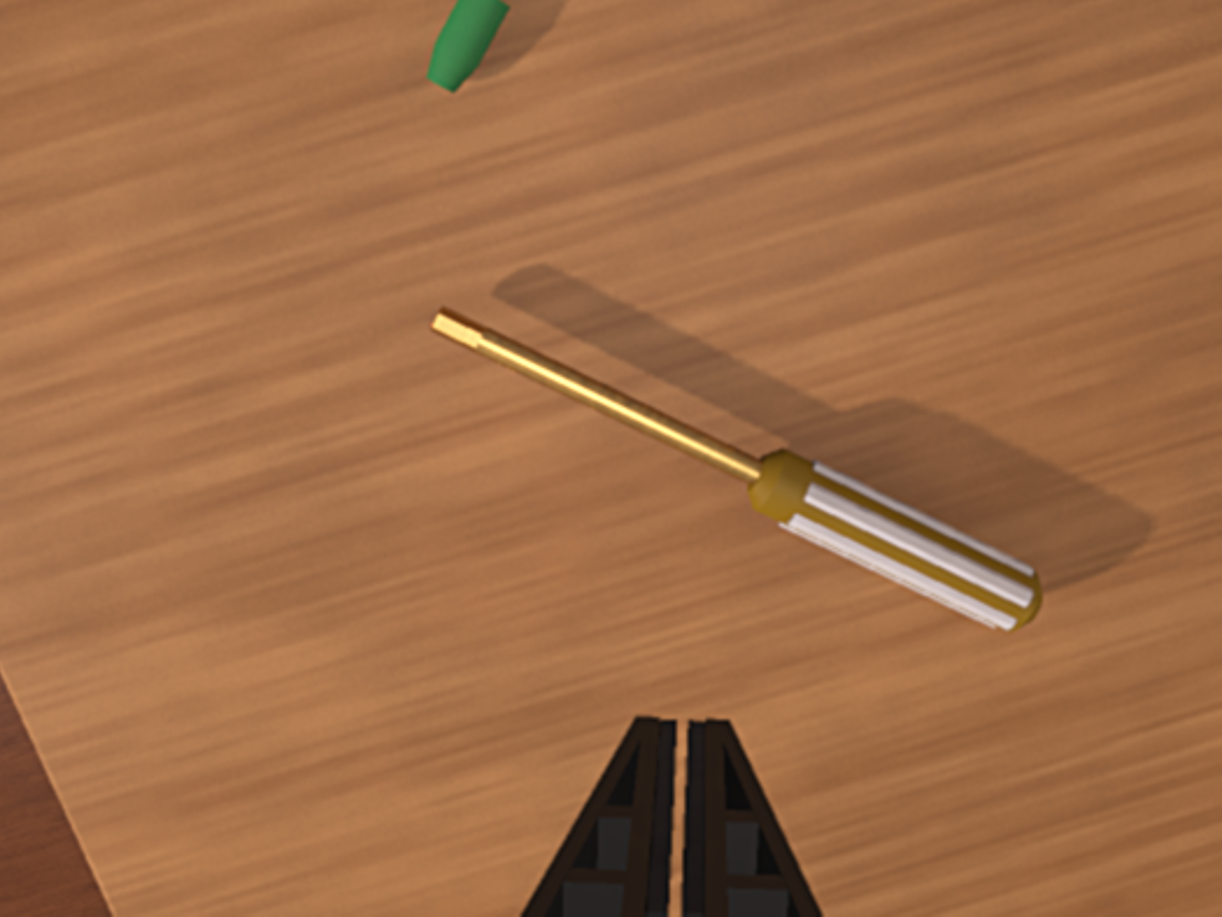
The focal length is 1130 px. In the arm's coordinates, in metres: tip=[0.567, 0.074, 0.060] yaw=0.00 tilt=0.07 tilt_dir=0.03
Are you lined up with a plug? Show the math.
Plug: at (478, 12)
Where the gripper would land: (652, 457)
Offset right in the picture: about -0.037 m
Offset up in the picture: about 0.092 m
Picture right, in the arm's axes = (cos(yaw), sin(yaw)) = (cos(0.00), sin(0.00)) = (1.000, 0.000)
Picture up, in the arm's axes = (-sin(yaw), cos(yaw)) = (0.000, 1.000)
Move = offset right * picture right + offset up * picture up = -0.037 * (1.000, 0.000) + 0.092 * (0.000, 1.000) = (-0.037, 0.092) m
New position = tip + move = (0.567, 0.074) + (-0.037, 0.092) = (0.530, 0.166) m
Distance to move = sqrt((-0.037)^2 + 0.092^2) = 0.099 m
Lined up (within 0.02 m)? 0.099 >= 0.02, so no
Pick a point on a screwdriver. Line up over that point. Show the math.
Screwdriver: at (801, 494)
Where the gripper would land: (652, 457)
Offset right in the picture: about 0.031 m
Offset up in the picture: about -0.003 m
Picture right, in the arm's axes = (cos(yaw), sin(yaw)) = (cos(0.00), sin(0.00)) = (1.000, 0.000)
Picture up, in the arm's axes = (-sin(yaw), cos(yaw)) = (0.000, 1.000)
Move = offset right * picture right + offset up * picture up = 0.031 * (1.000, 0.000) + (-0.003) * (0.000, 1.000) = (0.031, -0.003) m
New position = tip + move = (0.567, 0.074) + (0.031, -0.003) = (0.598, 0.071) m
Distance to move = sqrt(0.031^2 + (-0.003)^2) = 0.031 m
Lined up before moving (within 0.02 m)? 0.031 >= 0.02, so no
